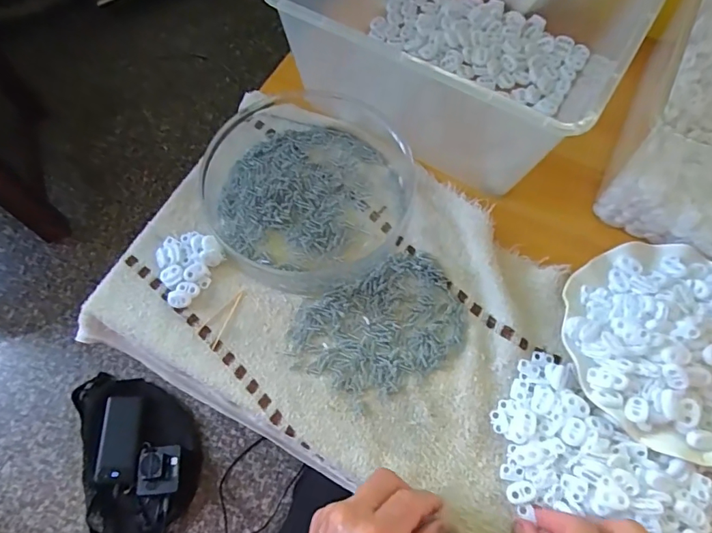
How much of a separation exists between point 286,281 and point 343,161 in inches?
5.66

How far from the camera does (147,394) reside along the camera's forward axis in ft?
2.793

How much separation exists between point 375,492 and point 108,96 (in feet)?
3.912

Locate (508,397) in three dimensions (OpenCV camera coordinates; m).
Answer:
(0.127, 0.110, 0.404)

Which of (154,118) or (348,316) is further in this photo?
(154,118)

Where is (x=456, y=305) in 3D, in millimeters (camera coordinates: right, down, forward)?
(91, 35, 435)

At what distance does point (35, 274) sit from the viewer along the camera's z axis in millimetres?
933

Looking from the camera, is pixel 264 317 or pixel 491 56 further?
pixel 491 56

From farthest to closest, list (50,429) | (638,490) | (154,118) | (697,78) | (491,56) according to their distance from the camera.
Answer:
(154,118) → (50,429) → (491,56) → (697,78) → (638,490)

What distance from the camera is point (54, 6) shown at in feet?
3.668

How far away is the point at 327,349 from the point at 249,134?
10.02 inches

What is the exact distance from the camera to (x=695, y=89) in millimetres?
475

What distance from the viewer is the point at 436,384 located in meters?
0.409

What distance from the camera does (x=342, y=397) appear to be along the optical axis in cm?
39.9

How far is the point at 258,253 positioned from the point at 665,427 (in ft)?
1.207

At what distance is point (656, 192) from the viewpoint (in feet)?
1.397

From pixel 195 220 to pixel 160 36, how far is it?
1.001m

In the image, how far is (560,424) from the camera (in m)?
0.384

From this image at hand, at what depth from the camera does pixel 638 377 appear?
0.386 m

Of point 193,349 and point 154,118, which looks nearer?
point 193,349

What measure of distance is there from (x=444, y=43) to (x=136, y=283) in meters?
0.436

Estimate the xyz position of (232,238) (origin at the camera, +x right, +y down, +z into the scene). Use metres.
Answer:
(-0.122, -0.028, 0.445)

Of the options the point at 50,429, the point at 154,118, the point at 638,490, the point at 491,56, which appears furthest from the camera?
the point at 154,118
